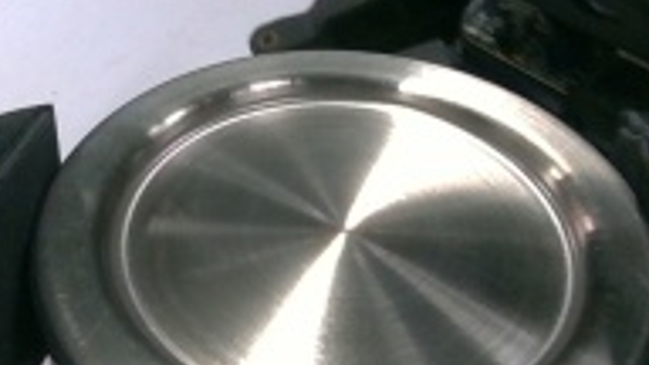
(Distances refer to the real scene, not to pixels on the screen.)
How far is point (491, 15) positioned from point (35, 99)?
25.3cm

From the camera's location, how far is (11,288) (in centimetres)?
8.2

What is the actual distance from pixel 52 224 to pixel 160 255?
14mm

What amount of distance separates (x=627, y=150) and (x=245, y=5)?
341 millimetres

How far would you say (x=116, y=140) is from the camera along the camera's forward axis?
0.097 meters

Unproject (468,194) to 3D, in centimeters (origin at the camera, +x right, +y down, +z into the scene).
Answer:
(1.8, 0.2, 9.5)

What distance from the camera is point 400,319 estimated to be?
82 mm

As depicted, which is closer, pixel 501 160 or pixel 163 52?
pixel 501 160

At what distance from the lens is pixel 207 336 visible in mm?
79

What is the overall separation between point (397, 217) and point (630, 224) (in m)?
0.029

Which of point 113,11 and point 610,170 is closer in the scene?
point 610,170

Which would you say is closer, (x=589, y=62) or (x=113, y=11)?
(x=589, y=62)

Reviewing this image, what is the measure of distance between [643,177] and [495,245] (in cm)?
2.5

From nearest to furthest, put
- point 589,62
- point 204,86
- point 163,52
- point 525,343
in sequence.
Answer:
point 525,343 < point 204,86 < point 589,62 < point 163,52

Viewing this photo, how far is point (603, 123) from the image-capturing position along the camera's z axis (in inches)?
5.51

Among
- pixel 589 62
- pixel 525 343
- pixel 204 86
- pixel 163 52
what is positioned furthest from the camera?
pixel 163 52

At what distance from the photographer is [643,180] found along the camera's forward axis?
0.100m

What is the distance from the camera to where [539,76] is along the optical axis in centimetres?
14.4

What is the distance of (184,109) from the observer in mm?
102

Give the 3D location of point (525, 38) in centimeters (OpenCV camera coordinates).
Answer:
(3.9, -2.8, 14.7)

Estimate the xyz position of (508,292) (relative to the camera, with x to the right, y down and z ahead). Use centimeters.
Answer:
(2.1, 1.3, 8.5)

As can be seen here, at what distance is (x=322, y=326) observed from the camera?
0.265 ft

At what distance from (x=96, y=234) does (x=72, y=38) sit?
0.317 meters
